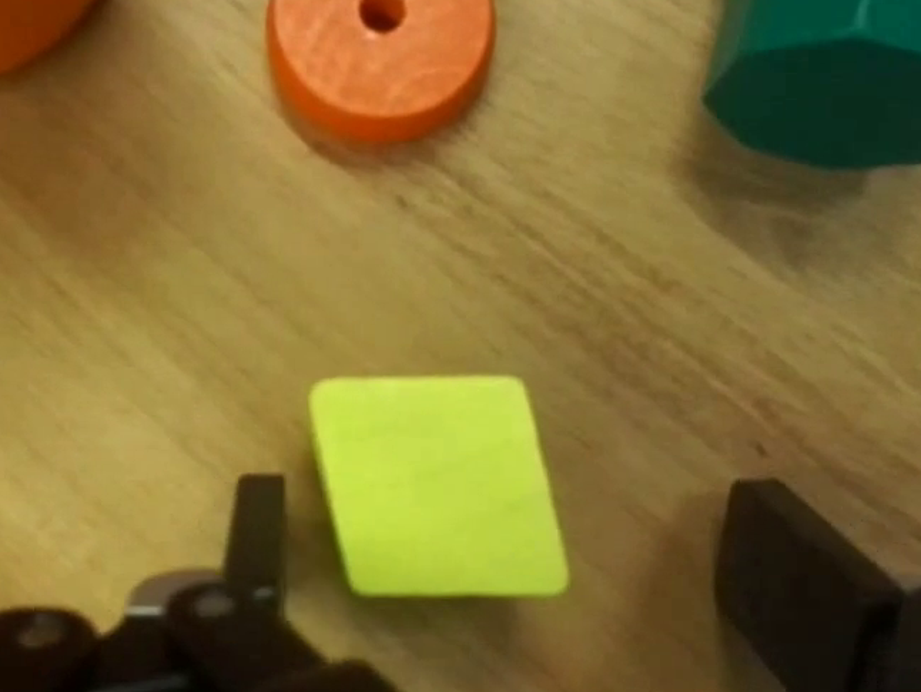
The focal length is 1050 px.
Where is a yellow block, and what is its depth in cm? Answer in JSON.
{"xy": [442, 488], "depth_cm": 13.3}
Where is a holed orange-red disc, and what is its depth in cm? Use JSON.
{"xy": [378, 54], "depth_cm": 16.6}
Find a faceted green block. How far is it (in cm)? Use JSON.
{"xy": [870, 26], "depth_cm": 13.9}
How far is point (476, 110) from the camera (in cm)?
17.6
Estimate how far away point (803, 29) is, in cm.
14.4
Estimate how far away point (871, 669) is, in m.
0.124
